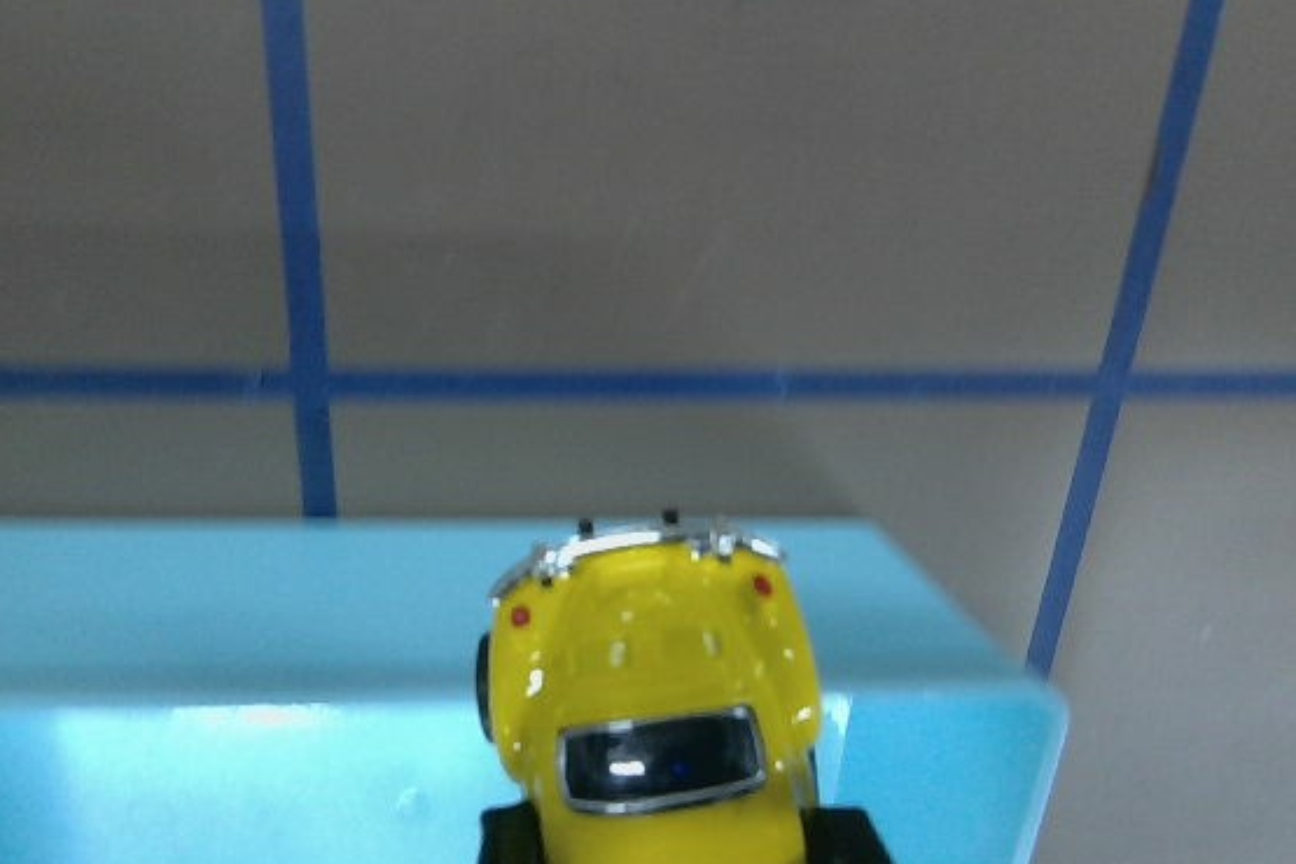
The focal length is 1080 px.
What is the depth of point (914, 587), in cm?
30.3
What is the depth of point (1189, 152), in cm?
30.4
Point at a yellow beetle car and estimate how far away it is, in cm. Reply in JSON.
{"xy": [645, 666], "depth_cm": 14.6}
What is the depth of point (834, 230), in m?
0.304
